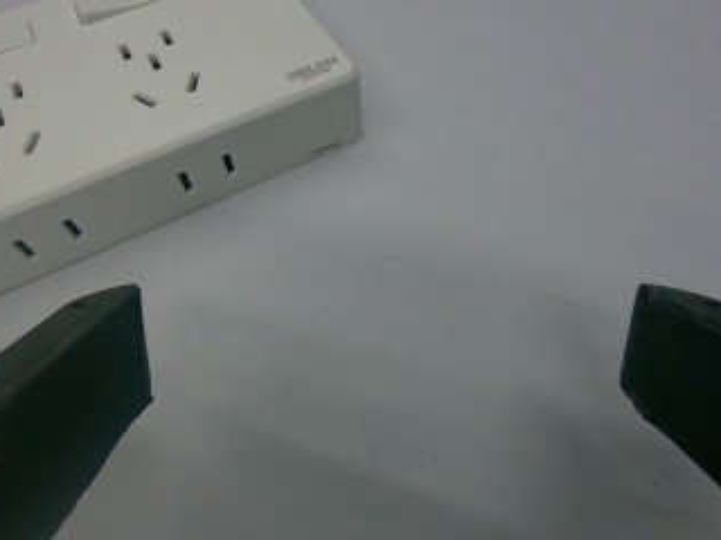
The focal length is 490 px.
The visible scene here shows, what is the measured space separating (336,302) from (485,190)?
0.055 m

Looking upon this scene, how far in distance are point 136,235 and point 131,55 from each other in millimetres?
53

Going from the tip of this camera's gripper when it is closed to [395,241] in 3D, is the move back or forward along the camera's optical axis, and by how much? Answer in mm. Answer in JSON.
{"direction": "forward", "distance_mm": 21}

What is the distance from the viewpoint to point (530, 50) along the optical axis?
17.3 centimetres

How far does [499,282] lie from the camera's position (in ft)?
0.417

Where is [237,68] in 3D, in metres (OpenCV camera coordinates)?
(-0.034, -0.056, 0.135)

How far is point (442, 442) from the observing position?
107mm

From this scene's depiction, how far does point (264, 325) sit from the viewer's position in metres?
0.122

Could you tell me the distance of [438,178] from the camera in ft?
0.474

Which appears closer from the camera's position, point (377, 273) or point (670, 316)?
point (670, 316)

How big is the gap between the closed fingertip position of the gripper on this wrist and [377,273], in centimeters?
1.7

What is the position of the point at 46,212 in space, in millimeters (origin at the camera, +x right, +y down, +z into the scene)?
(-77, -14, 116)

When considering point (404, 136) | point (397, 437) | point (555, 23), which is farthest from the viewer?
point (555, 23)

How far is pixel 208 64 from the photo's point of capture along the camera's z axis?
136mm

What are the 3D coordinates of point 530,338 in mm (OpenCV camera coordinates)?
(41, 16, 119)

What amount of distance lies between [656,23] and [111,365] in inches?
8.12

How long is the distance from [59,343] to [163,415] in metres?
0.052

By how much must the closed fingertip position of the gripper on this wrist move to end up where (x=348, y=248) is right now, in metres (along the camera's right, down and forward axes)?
(-0.007, -0.012, 0.020)

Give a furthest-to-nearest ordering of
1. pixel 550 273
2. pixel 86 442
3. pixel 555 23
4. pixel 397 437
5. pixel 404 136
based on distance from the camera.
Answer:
pixel 555 23, pixel 404 136, pixel 550 273, pixel 397 437, pixel 86 442

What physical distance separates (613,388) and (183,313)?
0.104 meters

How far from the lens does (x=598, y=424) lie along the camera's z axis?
10.9 cm

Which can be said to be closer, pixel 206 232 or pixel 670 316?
pixel 670 316

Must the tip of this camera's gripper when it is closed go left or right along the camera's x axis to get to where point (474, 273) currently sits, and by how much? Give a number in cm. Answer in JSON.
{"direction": "right", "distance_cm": 2.6}

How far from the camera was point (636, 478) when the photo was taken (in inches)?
4.08

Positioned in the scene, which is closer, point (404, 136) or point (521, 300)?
point (521, 300)

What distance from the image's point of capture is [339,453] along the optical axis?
0.106 m
